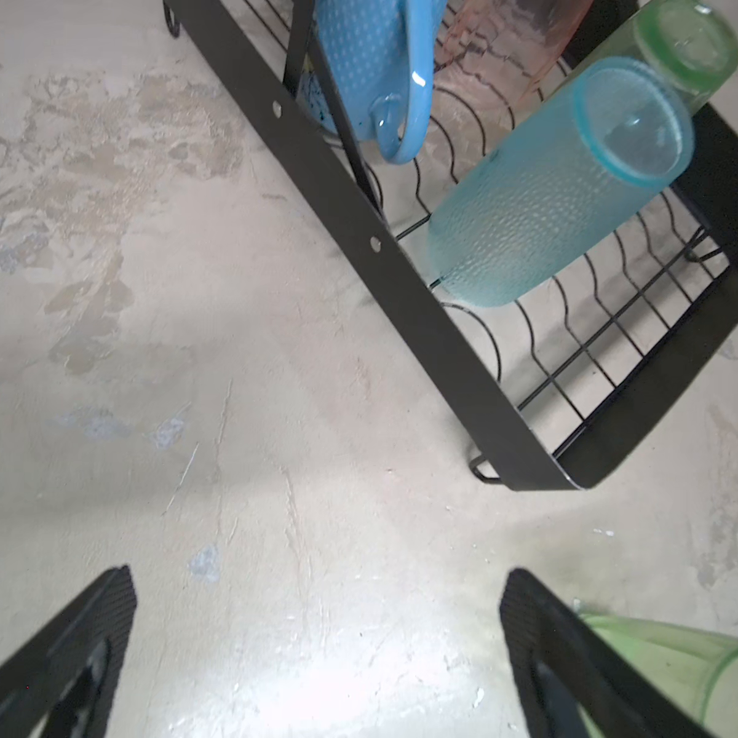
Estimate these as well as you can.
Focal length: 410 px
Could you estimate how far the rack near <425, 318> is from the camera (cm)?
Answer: 22.1 cm.
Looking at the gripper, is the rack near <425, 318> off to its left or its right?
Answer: Right.
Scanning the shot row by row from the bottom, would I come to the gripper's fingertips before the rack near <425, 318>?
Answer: Yes.
